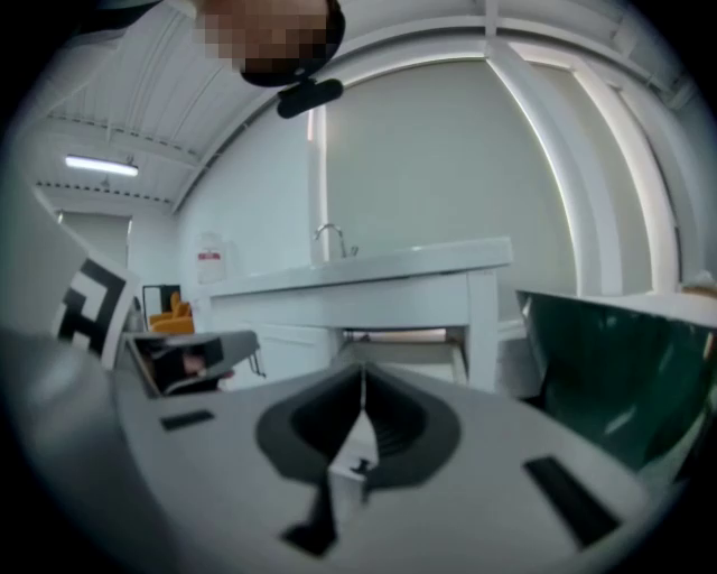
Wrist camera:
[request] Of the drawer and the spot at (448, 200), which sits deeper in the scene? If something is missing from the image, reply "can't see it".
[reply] The spot at (448, 200).
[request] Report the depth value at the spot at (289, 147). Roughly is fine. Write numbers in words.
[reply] One hundred two centimetres.
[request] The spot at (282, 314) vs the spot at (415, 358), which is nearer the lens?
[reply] The spot at (415, 358).
